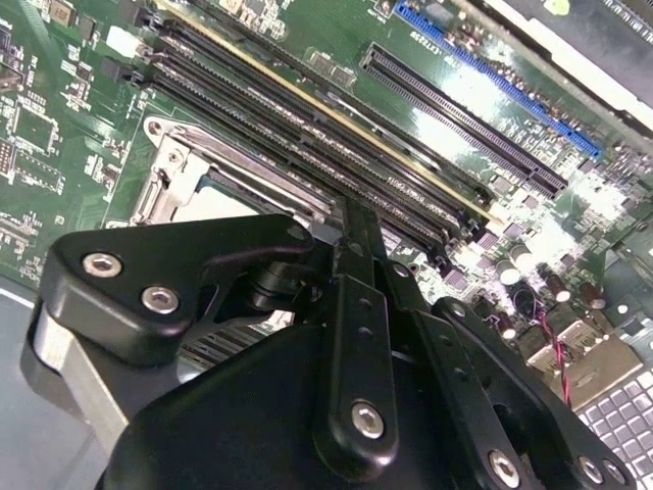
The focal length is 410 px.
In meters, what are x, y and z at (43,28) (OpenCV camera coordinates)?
(-0.107, -0.081, 0.151)

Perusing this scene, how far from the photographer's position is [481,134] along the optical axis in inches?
5.81

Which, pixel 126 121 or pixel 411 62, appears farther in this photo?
pixel 126 121

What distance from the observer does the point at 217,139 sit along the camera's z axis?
164 millimetres

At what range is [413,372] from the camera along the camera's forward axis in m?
0.089

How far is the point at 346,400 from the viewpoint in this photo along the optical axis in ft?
0.211

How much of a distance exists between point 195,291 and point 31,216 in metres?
0.166

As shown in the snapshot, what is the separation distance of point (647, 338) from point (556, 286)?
0.037 meters

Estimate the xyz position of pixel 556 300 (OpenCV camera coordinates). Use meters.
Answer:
(0.102, 0.025, 0.177)

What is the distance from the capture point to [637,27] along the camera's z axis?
135 millimetres

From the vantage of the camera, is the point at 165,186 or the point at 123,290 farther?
the point at 165,186

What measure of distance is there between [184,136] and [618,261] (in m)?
0.194

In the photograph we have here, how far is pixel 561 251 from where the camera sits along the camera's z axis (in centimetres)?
17.8

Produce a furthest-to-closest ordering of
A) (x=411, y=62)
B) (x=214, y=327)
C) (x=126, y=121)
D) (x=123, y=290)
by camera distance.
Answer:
(x=126, y=121) > (x=411, y=62) > (x=214, y=327) > (x=123, y=290)

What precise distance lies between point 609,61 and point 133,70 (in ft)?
0.462

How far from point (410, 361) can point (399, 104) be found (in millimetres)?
101

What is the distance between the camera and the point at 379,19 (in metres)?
0.140

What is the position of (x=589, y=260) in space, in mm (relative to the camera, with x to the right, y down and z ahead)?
(118, 8, 179)

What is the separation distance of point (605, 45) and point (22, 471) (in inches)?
9.15

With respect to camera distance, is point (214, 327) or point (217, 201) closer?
point (214, 327)

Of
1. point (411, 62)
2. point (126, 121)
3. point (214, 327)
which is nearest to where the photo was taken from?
point (214, 327)

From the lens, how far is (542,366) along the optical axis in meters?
0.189

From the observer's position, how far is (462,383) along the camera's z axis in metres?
0.081
